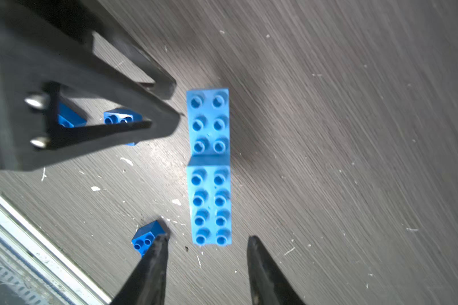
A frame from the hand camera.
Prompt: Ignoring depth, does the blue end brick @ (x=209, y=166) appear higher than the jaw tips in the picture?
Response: yes

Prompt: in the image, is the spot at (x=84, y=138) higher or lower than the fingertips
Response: higher

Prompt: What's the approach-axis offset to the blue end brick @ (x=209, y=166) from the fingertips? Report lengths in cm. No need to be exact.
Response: 5 cm

